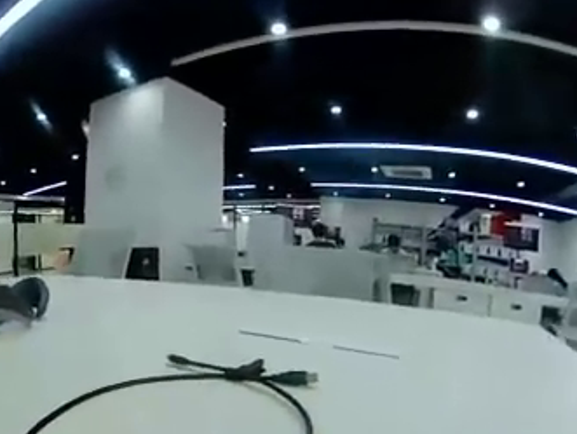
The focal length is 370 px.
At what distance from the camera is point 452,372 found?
0.472 m

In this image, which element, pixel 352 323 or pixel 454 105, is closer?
pixel 352 323

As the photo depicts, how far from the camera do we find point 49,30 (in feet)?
7.519

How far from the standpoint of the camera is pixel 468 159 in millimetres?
5694

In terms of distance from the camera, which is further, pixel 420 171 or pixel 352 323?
pixel 420 171

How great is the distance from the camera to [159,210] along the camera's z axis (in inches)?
120.44

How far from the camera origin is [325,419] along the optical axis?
0.307 m

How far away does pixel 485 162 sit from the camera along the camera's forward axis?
5731mm

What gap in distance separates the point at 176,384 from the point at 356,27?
2911mm

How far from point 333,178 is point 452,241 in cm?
221.1

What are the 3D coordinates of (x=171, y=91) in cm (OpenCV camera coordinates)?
(-100.2, -122.8, 320.9)

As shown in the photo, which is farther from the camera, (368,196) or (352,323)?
(368,196)

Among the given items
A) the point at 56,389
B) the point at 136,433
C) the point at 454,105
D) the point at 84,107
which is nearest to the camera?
the point at 136,433

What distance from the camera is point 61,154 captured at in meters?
4.869

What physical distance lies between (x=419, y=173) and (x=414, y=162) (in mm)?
193

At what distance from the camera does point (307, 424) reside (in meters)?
0.276

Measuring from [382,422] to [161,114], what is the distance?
10.669 ft

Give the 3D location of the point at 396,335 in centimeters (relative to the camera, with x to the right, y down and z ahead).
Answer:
(22.0, 21.8, 67.9)

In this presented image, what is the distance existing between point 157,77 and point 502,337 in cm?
344.7

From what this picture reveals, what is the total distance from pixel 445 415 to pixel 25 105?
4544 mm

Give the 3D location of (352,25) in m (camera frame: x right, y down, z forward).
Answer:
(0.569, -1.532, 2.597)

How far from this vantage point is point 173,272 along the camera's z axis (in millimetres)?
3173

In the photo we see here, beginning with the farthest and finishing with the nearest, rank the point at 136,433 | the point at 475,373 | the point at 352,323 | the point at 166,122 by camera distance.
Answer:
the point at 166,122
the point at 352,323
the point at 475,373
the point at 136,433
